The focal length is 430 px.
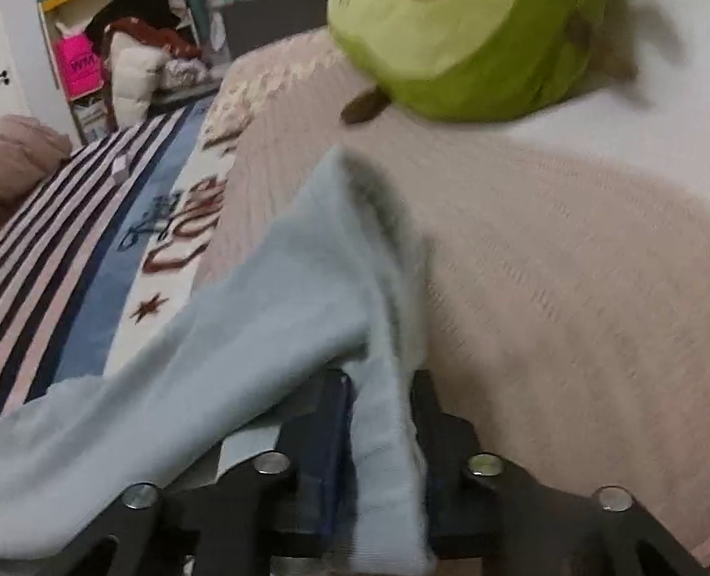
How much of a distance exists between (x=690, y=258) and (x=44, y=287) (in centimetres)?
61.9

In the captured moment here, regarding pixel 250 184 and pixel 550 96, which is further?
pixel 250 184

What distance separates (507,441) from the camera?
116 mm

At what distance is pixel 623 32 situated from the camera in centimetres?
27.9

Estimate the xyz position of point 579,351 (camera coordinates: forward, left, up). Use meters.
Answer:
(0.122, -0.072, -0.021)

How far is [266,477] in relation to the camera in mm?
75

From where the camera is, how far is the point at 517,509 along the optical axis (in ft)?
0.212

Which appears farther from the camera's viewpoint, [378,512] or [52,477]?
[52,477]

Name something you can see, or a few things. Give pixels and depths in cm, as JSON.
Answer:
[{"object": "beige pillow", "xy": [622, 301], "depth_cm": 12.5}, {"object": "avocado toy", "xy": [470, 9], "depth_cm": 28.9}, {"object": "pants", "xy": [380, 425], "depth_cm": 9.8}]

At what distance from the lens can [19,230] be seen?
642 mm

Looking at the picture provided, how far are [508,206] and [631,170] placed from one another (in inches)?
2.73

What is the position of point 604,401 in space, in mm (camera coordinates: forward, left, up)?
(110, -75, -35)

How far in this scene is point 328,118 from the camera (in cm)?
41.4

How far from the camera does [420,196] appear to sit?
24.6cm

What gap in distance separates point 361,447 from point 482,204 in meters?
0.150

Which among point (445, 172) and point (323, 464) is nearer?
point (323, 464)

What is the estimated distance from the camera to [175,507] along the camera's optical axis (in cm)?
6.9

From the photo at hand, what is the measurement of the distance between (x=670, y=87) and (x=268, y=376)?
0.359 metres
